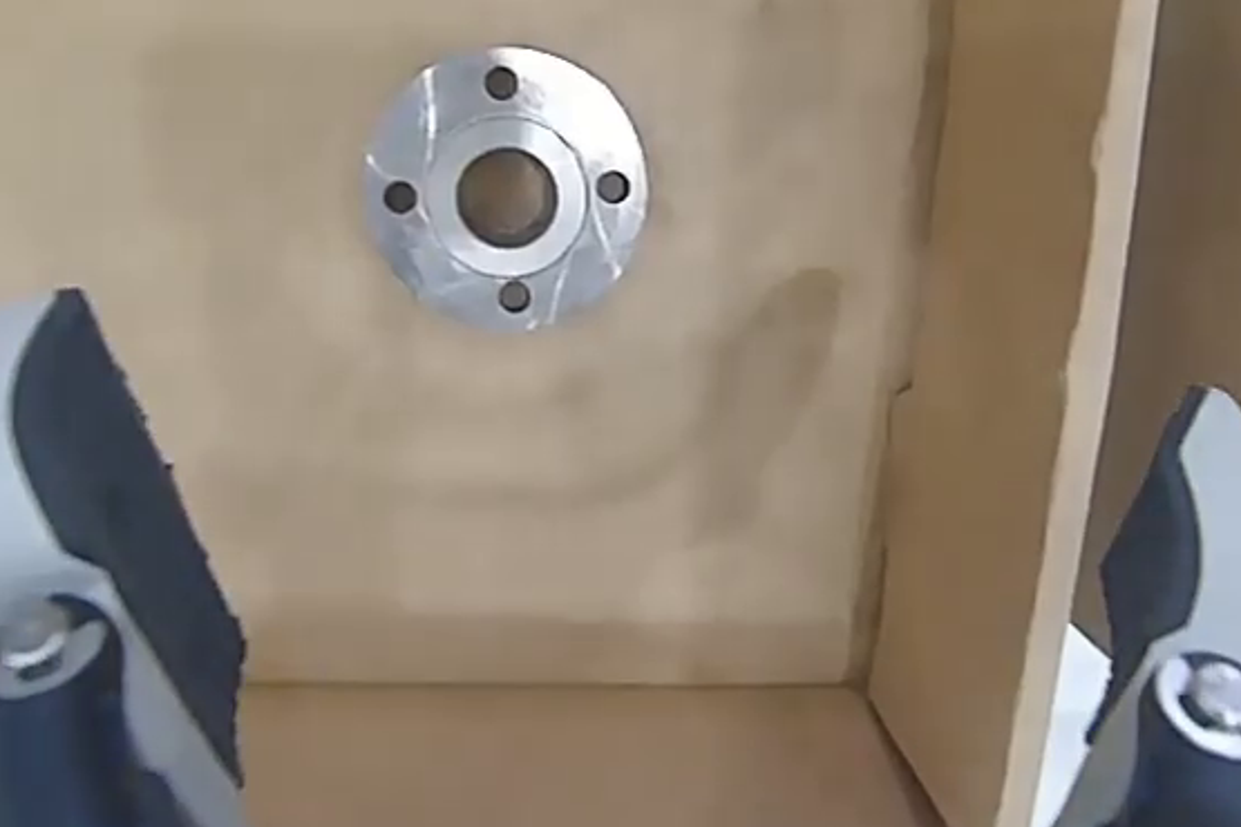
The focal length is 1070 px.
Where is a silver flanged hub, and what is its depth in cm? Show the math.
Position in the image: (501, 168)
Edge pixels: (506, 48), (506, 329)
Span in pixels = 329 - 48 = 281 px
Real span ≈ 5.6 cm
Distance from the camera = focal length × real span / span in pixels = 1070 × 5.6 / 281 = 21.3 cm
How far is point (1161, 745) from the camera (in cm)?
8.3
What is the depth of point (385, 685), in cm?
23.8
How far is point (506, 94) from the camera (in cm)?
20.8
